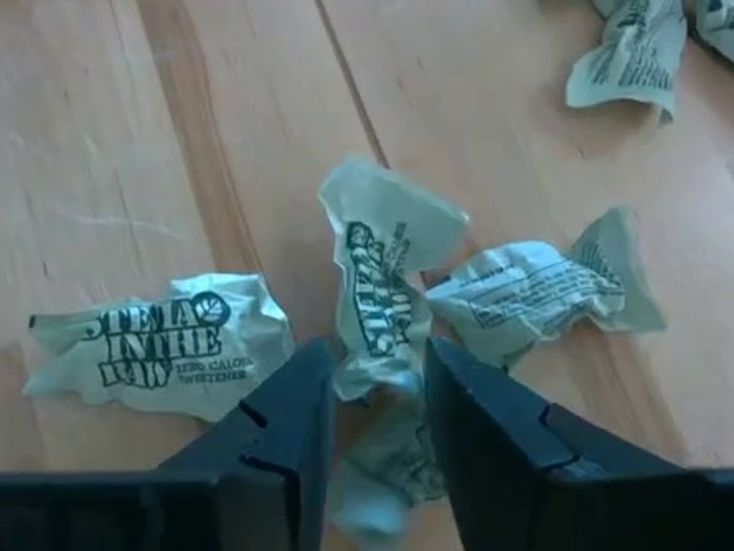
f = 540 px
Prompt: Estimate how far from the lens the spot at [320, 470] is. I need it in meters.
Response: 0.083 meters

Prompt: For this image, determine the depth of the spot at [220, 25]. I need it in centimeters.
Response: 13.3 centimeters

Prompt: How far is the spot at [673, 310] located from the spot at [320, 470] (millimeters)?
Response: 96 millimeters

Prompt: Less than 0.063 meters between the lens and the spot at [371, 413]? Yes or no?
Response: no

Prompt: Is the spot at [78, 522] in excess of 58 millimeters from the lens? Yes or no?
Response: no

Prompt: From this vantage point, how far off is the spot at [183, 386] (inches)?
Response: 4.2 inches

